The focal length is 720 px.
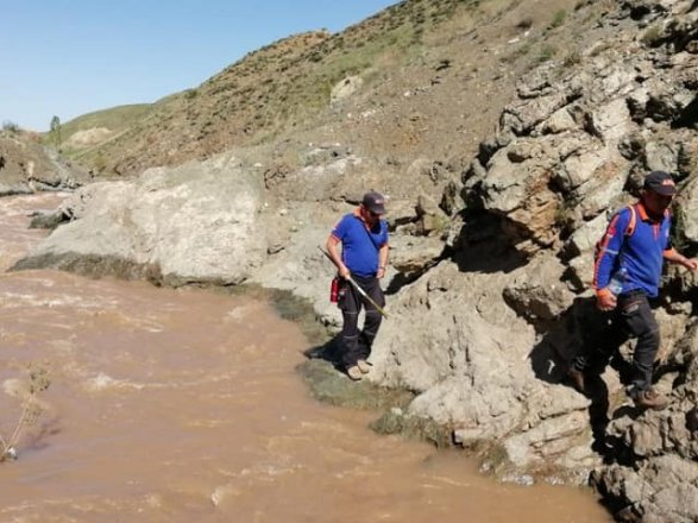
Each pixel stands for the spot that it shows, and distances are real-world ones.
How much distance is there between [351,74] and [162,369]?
102ft

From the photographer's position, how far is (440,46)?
28.3 metres

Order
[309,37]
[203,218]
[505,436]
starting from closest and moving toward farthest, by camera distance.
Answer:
[505,436], [203,218], [309,37]

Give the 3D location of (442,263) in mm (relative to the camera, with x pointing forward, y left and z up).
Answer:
(8402, -1085, -21)

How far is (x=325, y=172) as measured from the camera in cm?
1447

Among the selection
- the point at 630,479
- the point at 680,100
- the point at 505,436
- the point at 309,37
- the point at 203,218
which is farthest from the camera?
the point at 309,37

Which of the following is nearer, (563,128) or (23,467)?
(23,467)

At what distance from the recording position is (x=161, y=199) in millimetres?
13678

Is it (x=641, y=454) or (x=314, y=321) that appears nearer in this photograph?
(x=641, y=454)

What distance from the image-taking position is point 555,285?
6.67 metres

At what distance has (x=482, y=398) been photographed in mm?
6257

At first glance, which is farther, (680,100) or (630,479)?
(680,100)

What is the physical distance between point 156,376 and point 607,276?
183 inches

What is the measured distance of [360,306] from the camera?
7662 millimetres

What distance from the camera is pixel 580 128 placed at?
7.61 metres

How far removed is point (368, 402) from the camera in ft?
23.0

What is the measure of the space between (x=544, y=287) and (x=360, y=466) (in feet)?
8.05

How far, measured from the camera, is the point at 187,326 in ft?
32.1

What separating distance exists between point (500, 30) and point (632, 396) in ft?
68.8

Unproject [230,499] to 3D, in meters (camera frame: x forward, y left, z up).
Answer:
(4.89, 0.82, -1.64)

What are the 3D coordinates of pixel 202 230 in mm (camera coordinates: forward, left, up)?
(12800, 2644, 569)

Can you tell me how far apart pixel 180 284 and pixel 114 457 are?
662 cm

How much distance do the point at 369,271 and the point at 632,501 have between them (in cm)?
342
